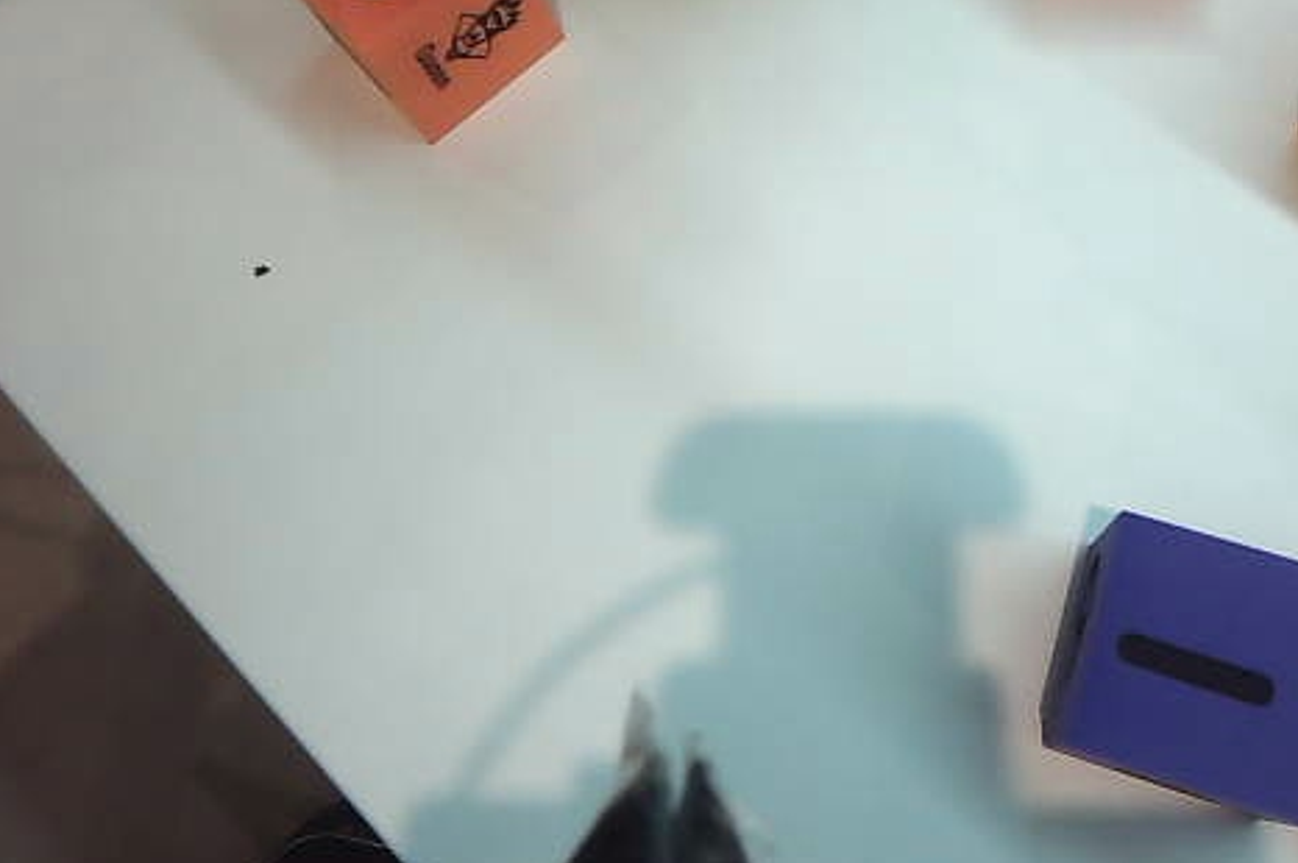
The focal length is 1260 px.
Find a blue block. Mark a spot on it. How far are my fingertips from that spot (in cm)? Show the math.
Where the fingertips would meet: pixel (672, 789), depth ≈ 9.6 cm
Blue block: pixel (1204, 655), depth ≈ 25.8 cm
Forward = object depth − fingertip depth = 25.8 − 9.6 = 16.2 cm
Right of the fingertips ≈ 9.3 cm
Down from the fingertips ≈ 3.6 cm
Straight-line distance = √(forward² + right² + down²) = √(16.2² + 9.3² + 3.6²) = 19.0 cm
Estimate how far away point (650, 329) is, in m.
0.344
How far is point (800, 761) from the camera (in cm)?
30.4
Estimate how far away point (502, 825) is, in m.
0.305
